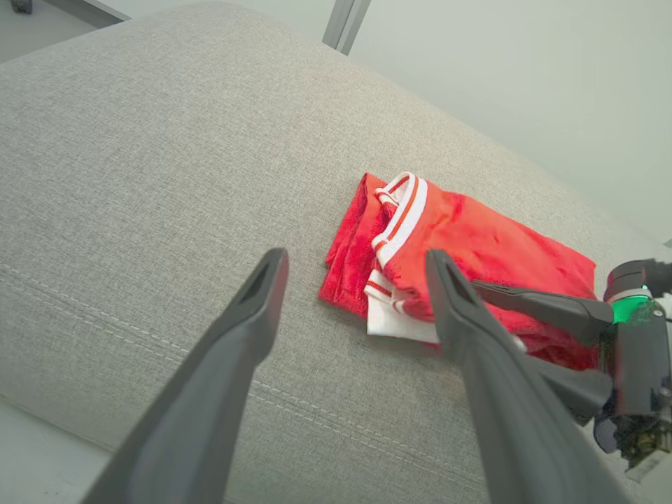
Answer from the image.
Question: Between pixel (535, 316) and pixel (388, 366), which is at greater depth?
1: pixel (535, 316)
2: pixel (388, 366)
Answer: 2

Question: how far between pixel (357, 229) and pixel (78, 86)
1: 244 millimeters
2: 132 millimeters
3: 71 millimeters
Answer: 1

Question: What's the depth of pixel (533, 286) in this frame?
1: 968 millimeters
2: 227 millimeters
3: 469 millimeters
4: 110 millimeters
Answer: 2

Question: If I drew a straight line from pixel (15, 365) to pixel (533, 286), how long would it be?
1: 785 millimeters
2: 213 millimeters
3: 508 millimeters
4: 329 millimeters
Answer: 4

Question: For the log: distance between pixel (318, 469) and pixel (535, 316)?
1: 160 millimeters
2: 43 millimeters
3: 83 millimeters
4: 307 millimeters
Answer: 1

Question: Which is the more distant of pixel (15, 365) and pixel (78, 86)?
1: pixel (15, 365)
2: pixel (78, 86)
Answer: 2

